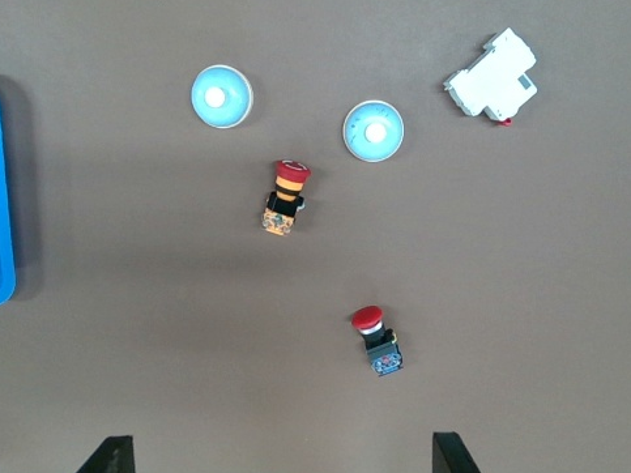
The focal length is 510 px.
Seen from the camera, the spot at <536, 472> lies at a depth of 25.5 in.
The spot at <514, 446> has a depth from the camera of 25.2 in.
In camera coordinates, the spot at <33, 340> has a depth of 24.9 in.
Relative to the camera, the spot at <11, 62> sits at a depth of 21.5 in.
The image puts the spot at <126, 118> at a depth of 21.9 in.
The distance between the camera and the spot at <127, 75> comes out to 21.5 in.
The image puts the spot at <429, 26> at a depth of 20.5 in.
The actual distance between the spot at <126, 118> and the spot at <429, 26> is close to 13.2 in.
